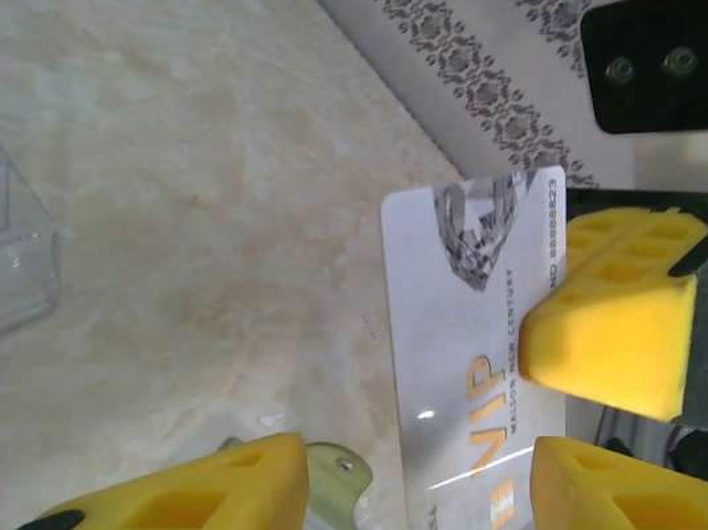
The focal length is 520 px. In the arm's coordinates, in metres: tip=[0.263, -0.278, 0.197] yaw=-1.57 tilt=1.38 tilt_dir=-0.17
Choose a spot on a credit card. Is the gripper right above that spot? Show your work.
Credit card: at (462, 333)
Spot straight below the gripper: (411, 465)
Error right in the image ≈ -0.001 m
Error up in the image ≈ 0.021 m
Image right, in the arm's axes = (cos(yaw), sin(yaw)) = (cos(-1.57), sin(-1.57)) = (0.001, -1.000)
Image up, in the arm's axes = (-sin(yaw), cos(yaw)) = (1.000, 0.001)
Move = error right × image right + error up × image up = -0.001 × (0.001, -1.000) + 0.021 × (1.000, 0.001) = (0.021, 0.001) m
Target = tip + move = (0.263, -0.278) + (0.021, 0.001) = (0.284, -0.277) m
Length of the move = √(0.021² + 0.001²) = 0.021 m
Lined up (within 0.02 m)? 0.021 ≥ 0.02, so no
